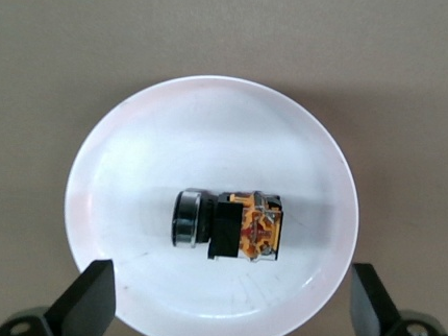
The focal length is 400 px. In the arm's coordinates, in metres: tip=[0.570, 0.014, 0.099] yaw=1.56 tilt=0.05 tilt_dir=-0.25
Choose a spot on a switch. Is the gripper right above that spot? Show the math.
Switch: at (229, 226)
Where the gripper would land: (245, 202)
Offset right in the image ≈ -0.010 m
Offset up in the image ≈ -0.013 m
Image right, in the arm's axes = (cos(yaw), sin(yaw)) = (cos(1.56), sin(1.56)) = (0.011, 1.000)
Image up, in the arm's axes = (-sin(yaw), cos(yaw)) = (-1.000, 0.011)
Move = offset right × image right + offset up × image up = -0.010 × (0.011, 1.000) + (-0.013) × (-1.000, 0.011) = (0.013, -0.010) m
New position = tip + move = (0.570, 0.014) + (0.013, -0.010) = (0.583, 0.004) m
Distance to move = √(0.013² + (-0.010)²) = 0.016 m
Lined up (within 0.02 m)? 0.016 < 0.02, so yes
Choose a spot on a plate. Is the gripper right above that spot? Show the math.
Plate: at (137, 136)
Where the gripper would land: (245, 202)
Offset right in the image ≈ -0.069 m
Offset up in the image ≈ 0.038 m
Image right, in the arm's axes = (cos(yaw), sin(yaw)) = (cos(1.56), sin(1.56)) = (0.011, 1.000)
Image up, in the arm's axes = (-sin(yaw), cos(yaw)) = (-1.000, 0.011)
Move = offset right × image right + offset up × image up = -0.069 × (0.011, 1.000) + 0.038 × (-1.000, 0.011) = (-0.039, -0.069) m
New position = tip + move = (0.570, 0.014) + (-0.039, -0.069) = (0.531, -0.055) m
Distance to move = √((-0.039)² + (-0.069)²) = 0.079 m
Lined up (within 0.02 m)? 0.079 ≥ 0.02, so no
